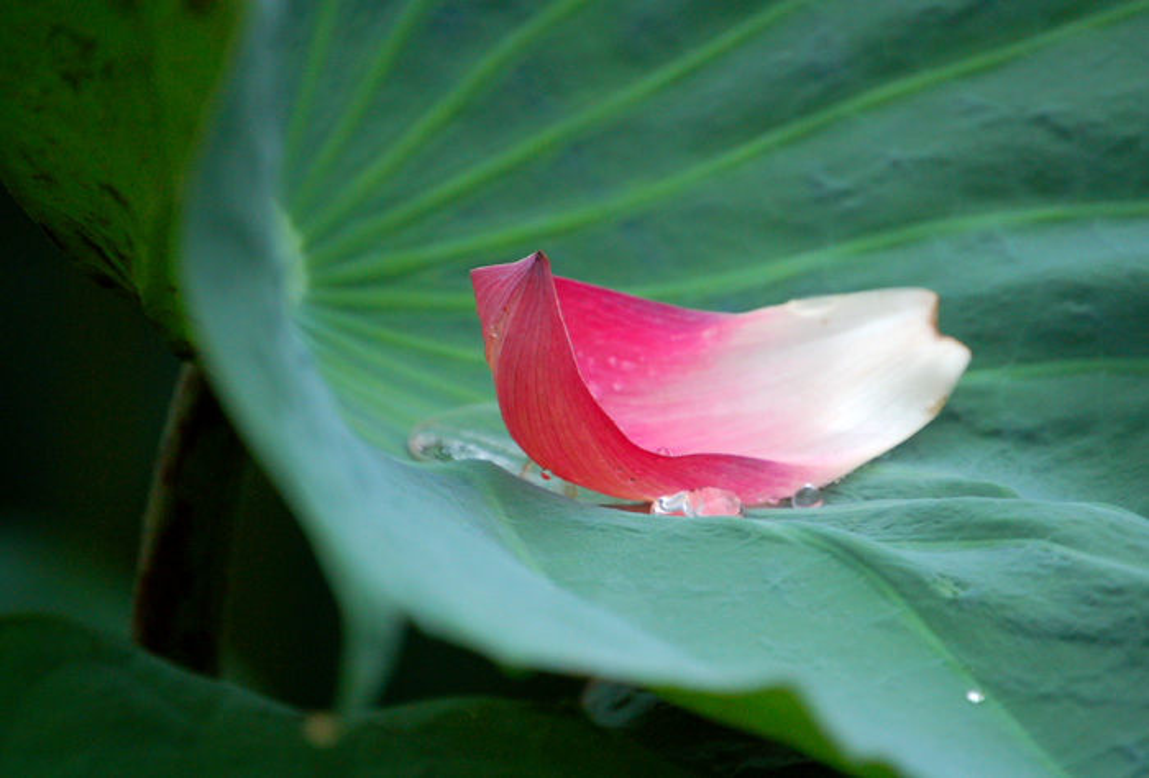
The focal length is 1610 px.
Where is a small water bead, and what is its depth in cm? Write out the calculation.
Position in the image: (698, 503)
Edges: (650, 504), (741, 503)
Size in pixels = sqrt((741 - 650)**2 + (504 - 503)**2) = 91 px
True size ~ 1.6 cm
Depth = focal length * true size / size in pixels = 1610 * 1.6 / 91 = 28.3 cm
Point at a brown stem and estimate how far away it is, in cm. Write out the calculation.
Position in the image: (189, 530)
Edges: (179, 662), (199, 370)
Size in pixels = sqrt((199 - 179)**2 + (662 - 370)**2) = 293 px
True size ~ 5.5 cm
Depth = focal length * true size / size in pixels = 1610 * 5.5 / 293 = 30.2 cm
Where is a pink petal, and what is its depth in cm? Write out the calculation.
Position in the image: (708, 381)
Edges: (491, 371), (949, 391)
Size in pixels = sqrt((949 - 491)**2 + (391 - 371)**2) = 458 px
True size ~ 8.7 cm
Depth = focal length * true size / size in pixels = 1610 * 8.7 / 458 = 30.6 cm
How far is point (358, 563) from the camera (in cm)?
18.5
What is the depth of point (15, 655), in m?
0.232
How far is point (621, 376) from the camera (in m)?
0.308
